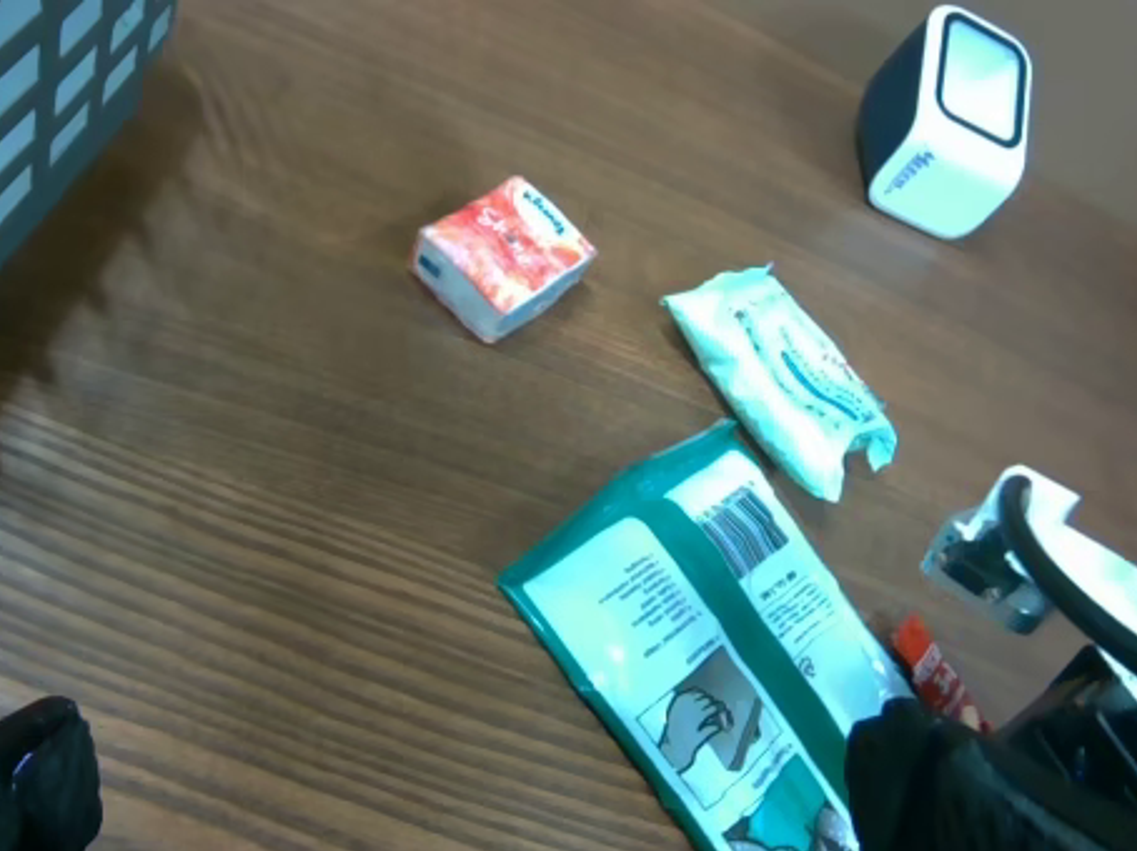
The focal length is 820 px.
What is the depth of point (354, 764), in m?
0.259
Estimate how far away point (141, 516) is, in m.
0.271
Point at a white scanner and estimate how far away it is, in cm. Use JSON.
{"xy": [947, 123], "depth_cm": 50.9}
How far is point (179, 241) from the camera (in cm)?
33.0
